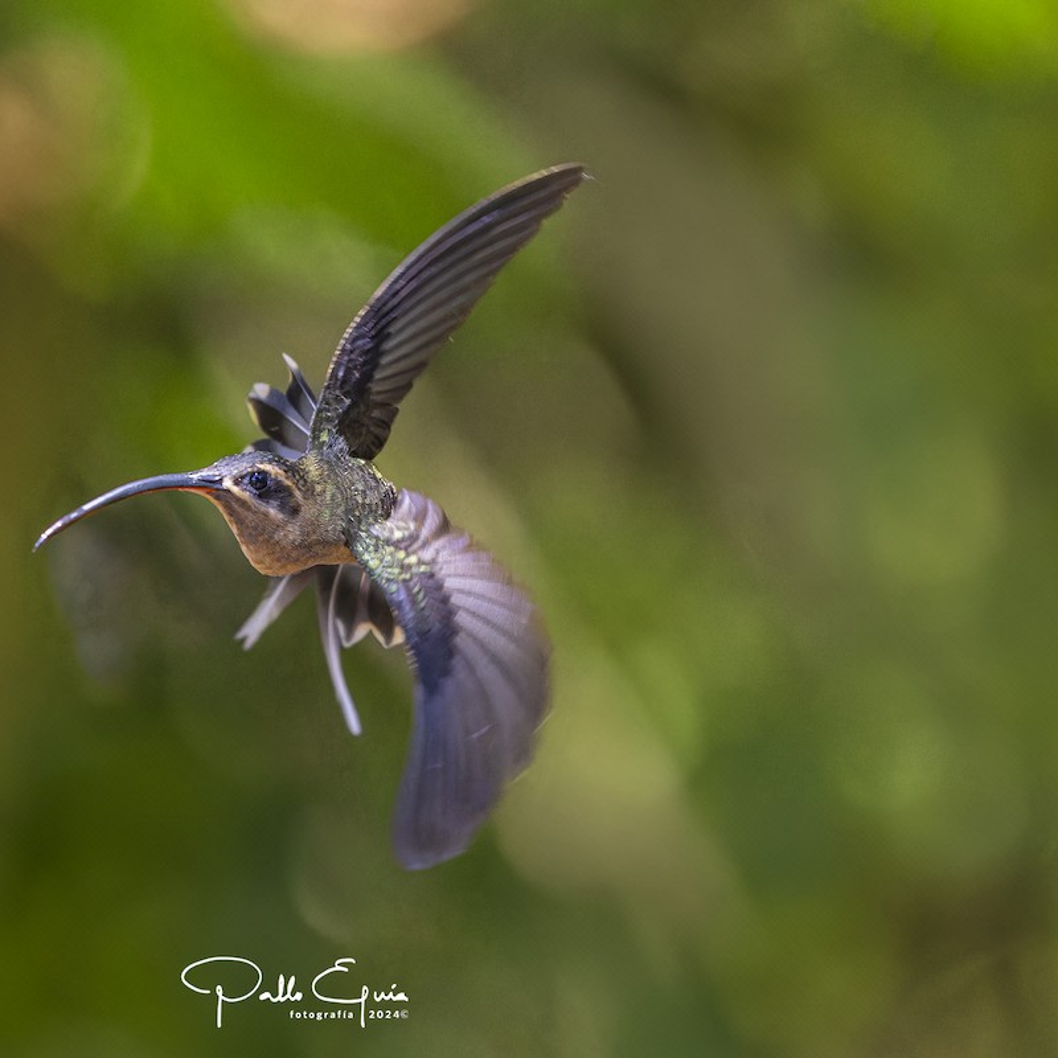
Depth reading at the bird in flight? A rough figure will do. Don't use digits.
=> thirty-nine centimetres
